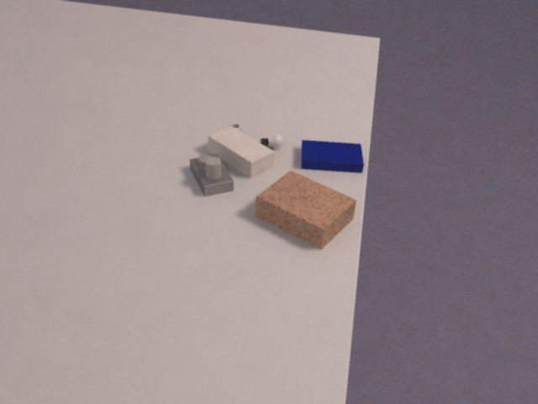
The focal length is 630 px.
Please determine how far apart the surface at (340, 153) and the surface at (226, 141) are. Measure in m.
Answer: 0.17 meters
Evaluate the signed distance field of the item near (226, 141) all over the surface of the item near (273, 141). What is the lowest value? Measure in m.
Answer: 0.02 meters
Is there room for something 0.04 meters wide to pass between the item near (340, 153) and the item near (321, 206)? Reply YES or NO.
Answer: YES
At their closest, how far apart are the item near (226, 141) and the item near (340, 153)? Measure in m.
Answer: 0.04 meters
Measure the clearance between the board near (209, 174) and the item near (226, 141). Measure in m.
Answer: 0.01 meters
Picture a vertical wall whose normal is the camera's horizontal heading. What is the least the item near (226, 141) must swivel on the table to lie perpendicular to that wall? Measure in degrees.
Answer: 47 degrees
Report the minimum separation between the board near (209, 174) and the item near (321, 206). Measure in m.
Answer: 0.06 meters
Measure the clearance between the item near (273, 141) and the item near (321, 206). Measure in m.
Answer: 0.10 meters
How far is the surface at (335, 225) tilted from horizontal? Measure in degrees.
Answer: 89 degrees
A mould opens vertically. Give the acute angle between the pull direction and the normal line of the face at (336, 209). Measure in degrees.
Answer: 0 degrees
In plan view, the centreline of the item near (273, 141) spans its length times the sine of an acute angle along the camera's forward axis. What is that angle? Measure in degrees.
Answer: 12 degrees
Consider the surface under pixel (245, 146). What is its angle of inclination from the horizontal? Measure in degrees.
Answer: 0 degrees
